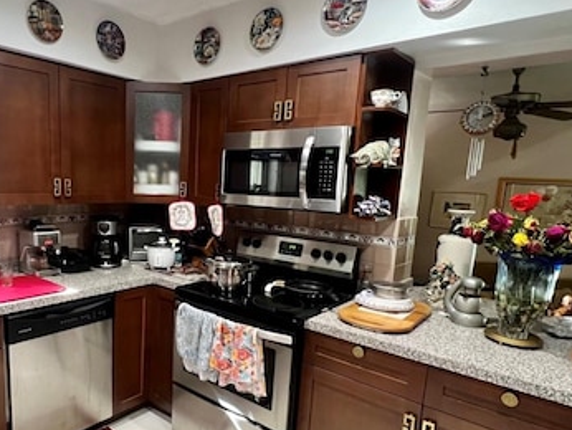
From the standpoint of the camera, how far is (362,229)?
248 centimetres

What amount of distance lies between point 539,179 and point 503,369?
3.69 meters

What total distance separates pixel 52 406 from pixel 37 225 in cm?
107

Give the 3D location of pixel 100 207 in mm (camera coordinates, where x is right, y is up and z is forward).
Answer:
(-1357, 54, 2730)

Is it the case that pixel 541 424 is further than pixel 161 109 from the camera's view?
No

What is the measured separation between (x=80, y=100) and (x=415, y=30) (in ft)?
5.78

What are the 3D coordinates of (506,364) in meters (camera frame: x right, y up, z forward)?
(0.72, -0.53, 1.59)

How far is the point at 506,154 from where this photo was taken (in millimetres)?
4891

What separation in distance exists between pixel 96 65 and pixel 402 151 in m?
1.80

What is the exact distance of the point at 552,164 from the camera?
4.70 metres

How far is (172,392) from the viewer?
2.25 m

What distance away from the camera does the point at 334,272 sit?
243 centimetres

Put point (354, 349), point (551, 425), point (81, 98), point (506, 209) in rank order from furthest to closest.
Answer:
point (506, 209) → point (81, 98) → point (354, 349) → point (551, 425)

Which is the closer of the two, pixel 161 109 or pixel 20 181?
pixel 20 181

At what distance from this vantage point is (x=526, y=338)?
5.97 feet

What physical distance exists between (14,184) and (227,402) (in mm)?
1627

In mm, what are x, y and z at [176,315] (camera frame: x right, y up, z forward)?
(-629, -563, 2162)

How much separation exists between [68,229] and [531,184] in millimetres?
4425

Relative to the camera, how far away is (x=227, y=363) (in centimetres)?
190

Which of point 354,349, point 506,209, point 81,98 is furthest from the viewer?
point 506,209

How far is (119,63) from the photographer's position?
8.10ft

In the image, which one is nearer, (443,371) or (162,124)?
(443,371)

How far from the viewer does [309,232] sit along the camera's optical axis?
2599 millimetres
